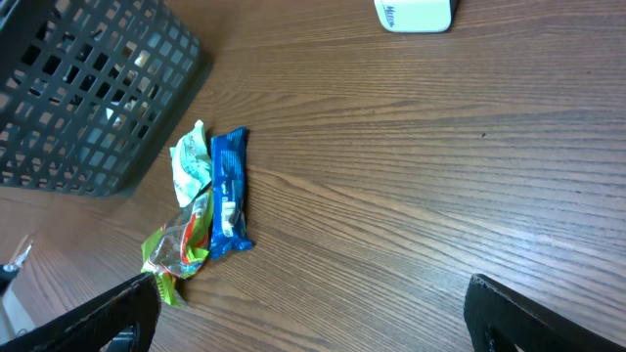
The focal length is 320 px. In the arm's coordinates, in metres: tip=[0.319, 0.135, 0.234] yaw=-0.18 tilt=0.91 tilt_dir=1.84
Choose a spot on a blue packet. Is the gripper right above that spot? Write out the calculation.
Blue packet: at (229, 239)
Where the gripper would land: (437, 293)
Error right in the picture ≈ -0.242 m
Error up in the picture ≈ 0.065 m
Picture right, in the arm's axes = (cos(yaw), sin(yaw)) = (cos(-0.18), sin(-0.18)) = (0.984, -0.179)
Picture up, in the arm's axes = (-sin(yaw), cos(yaw)) = (0.179, 0.984)
Move = error right * picture right + error up * picture up = -0.242 * (0.984, -0.179) + 0.065 * (0.179, 0.984) = (-0.226, 0.107) m
Target = tip + move = (0.319, 0.135) + (-0.226, 0.107) = (0.093, 0.242) m
Distance to move = sqrt((-0.226)^2 + 0.107^2) = 0.250 m
Lined up (within 0.02 m)? 0.250 >= 0.02, so no
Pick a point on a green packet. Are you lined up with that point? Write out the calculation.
Green packet: at (174, 248)
Where the gripper would land: (437, 293)
Error right in the picture ≈ -0.313 m
Error up in the picture ≈ 0.054 m
Picture right, in the arm's axes = (cos(yaw), sin(yaw)) = (cos(-0.18), sin(-0.18)) = (0.984, -0.179)
Picture up, in the arm's axes = (-sin(yaw), cos(yaw)) = (0.179, 0.984)
Move = error right * picture right + error up * picture up = -0.313 * (0.984, -0.179) + 0.054 * (0.179, 0.984) = (-0.298, 0.109) m
Target = tip + move = (0.319, 0.135) + (-0.298, 0.109) = (0.021, 0.244) m
Distance to move = sqrt((-0.298)^2 + 0.109^2) = 0.317 m
Lined up (within 0.02 m)? 0.317 >= 0.02, so no
